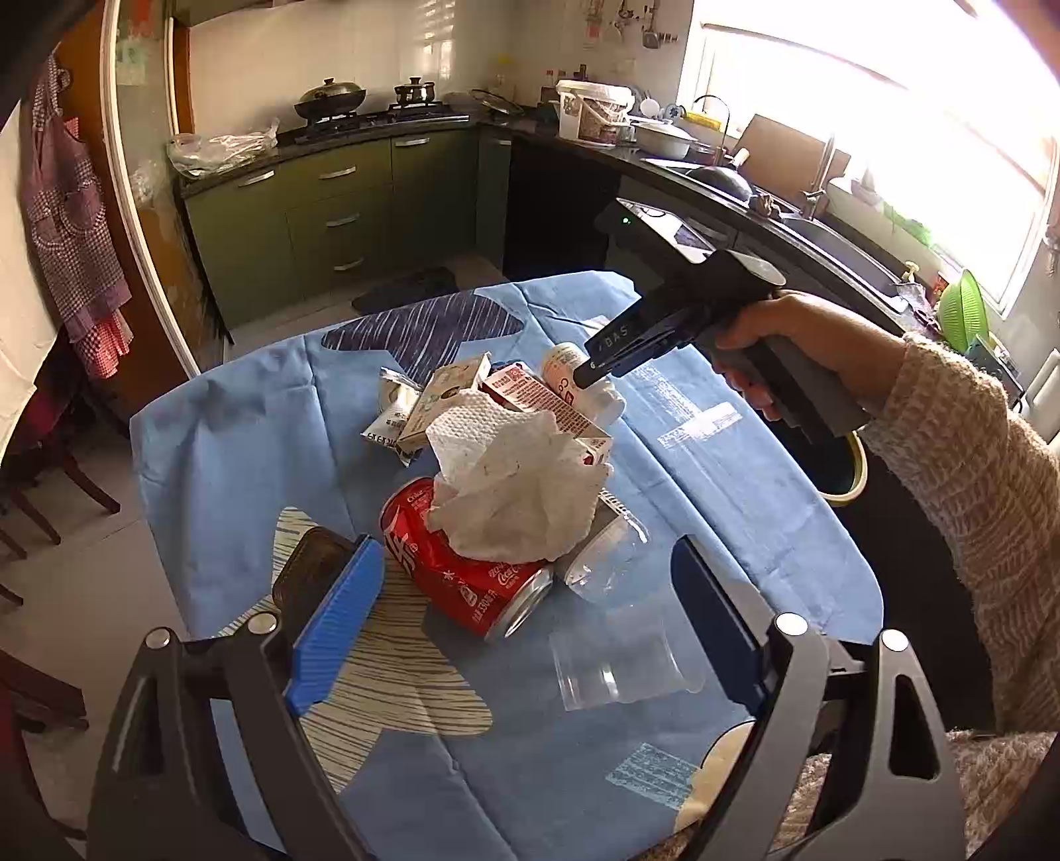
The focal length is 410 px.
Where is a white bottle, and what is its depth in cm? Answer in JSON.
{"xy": [601, 405], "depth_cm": 34.9}
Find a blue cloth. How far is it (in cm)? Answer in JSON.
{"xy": [263, 434], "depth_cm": 34.1}
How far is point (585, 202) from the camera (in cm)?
113.1
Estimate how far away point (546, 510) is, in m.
0.23
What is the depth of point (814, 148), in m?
0.81
